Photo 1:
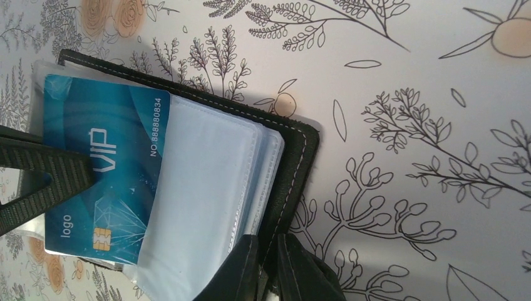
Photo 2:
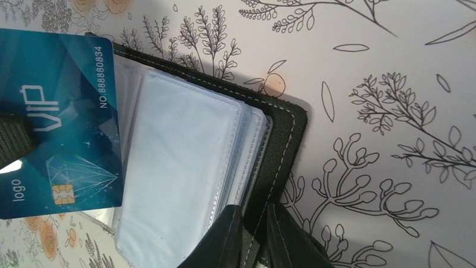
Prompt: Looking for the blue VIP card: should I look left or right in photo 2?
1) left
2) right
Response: 1)

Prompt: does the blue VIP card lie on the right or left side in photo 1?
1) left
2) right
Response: 1)

